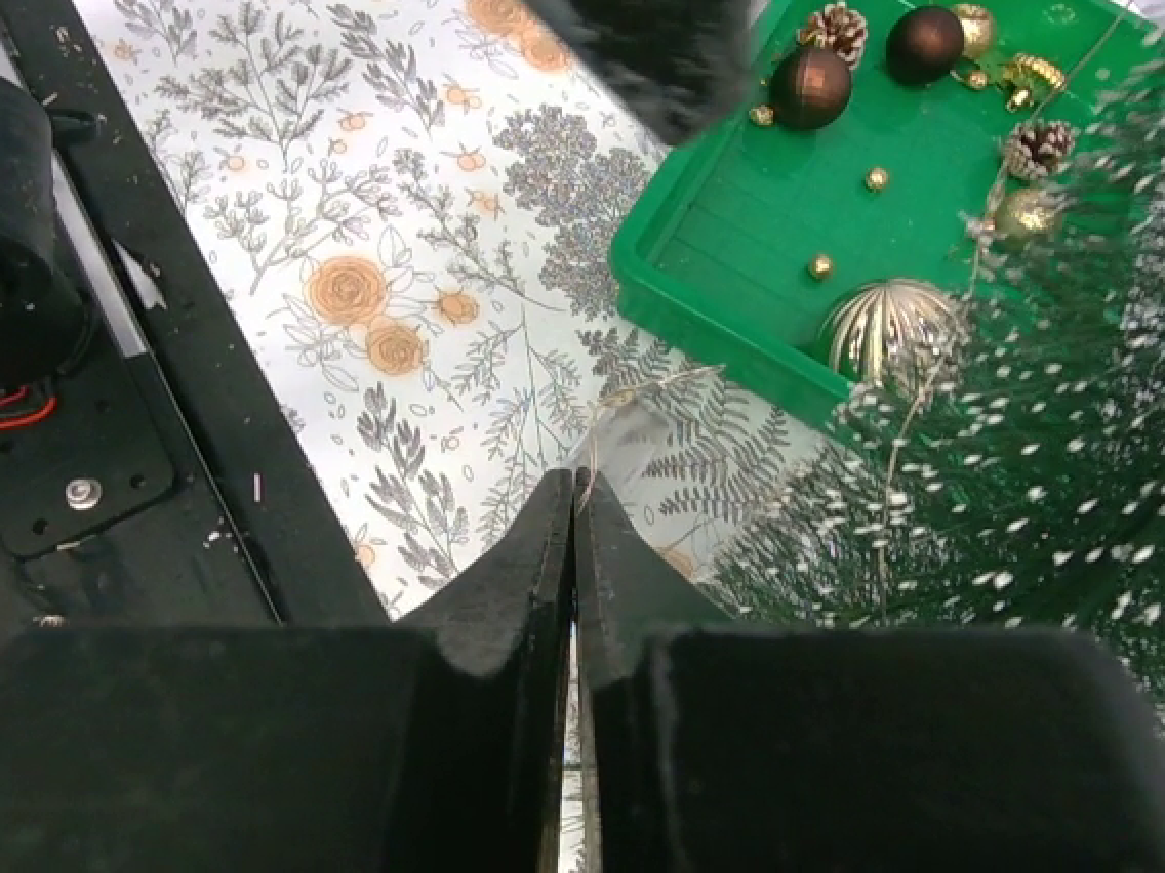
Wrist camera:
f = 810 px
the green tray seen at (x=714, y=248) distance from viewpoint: 457 mm
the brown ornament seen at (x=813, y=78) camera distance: 469 mm
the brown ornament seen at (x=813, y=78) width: 48 mm
